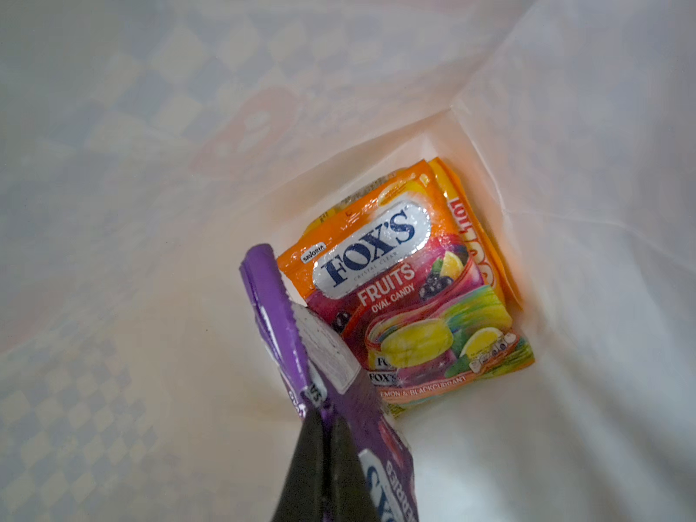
deeper object, point (446, 230) vs point (350, 494)	Point (446, 230)
